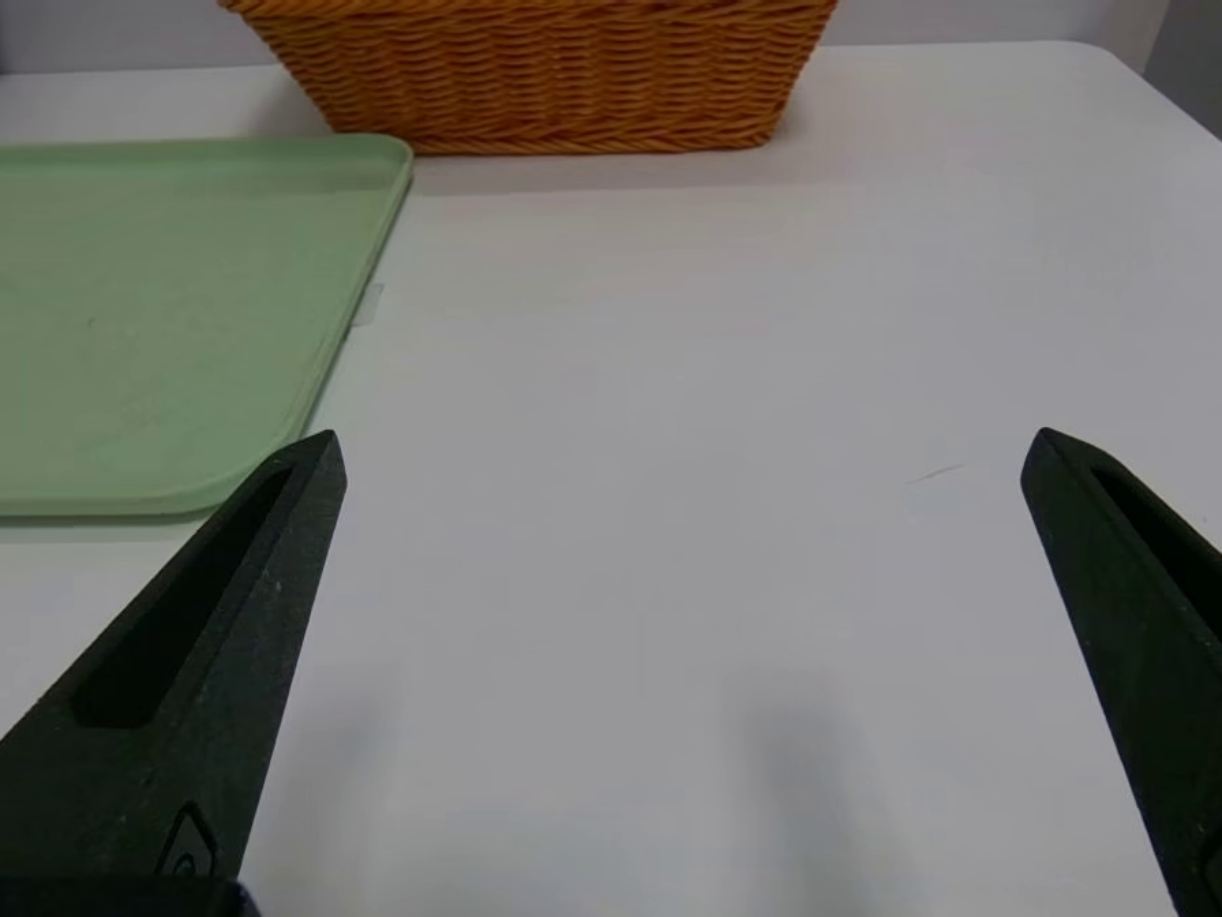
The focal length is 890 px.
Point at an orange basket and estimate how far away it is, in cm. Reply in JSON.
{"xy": [472, 77], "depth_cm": 41.5}
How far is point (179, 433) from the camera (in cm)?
29.0
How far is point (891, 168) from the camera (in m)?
0.424
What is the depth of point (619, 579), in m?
0.240
